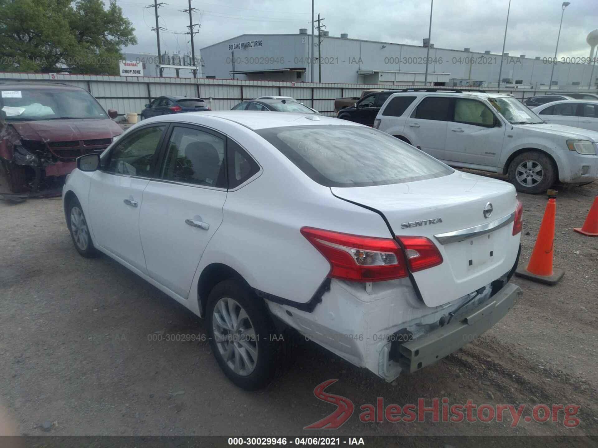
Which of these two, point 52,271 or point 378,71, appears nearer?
point 52,271

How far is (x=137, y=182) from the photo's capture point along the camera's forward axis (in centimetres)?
357

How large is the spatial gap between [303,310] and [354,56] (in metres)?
54.6

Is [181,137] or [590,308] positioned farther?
[590,308]

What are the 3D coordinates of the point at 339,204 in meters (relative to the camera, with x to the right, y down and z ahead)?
(0.21, -0.10, 2.18)

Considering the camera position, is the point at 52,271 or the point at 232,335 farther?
the point at 52,271

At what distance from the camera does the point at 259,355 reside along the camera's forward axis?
2.56 metres

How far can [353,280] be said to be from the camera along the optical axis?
6.68 ft

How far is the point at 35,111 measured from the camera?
7.81m

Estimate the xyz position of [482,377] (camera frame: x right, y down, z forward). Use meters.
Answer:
(1.27, 1.06, 2.99)

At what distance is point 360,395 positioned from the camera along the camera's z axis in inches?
111

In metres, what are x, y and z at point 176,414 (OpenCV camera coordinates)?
(-0.75, 1.16, 2.63)

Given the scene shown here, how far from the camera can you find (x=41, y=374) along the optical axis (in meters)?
2.99

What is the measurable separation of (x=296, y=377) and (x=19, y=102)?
25.2ft

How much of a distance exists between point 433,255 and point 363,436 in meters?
1.16

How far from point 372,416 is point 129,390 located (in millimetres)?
1568

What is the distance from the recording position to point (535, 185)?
8180mm

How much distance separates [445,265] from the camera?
2240 millimetres

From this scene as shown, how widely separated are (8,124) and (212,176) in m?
6.23

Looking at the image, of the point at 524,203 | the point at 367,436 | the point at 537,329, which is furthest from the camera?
the point at 524,203

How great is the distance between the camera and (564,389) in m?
2.87

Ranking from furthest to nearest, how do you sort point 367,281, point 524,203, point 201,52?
1. point 201,52
2. point 524,203
3. point 367,281

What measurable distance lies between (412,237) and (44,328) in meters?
3.12
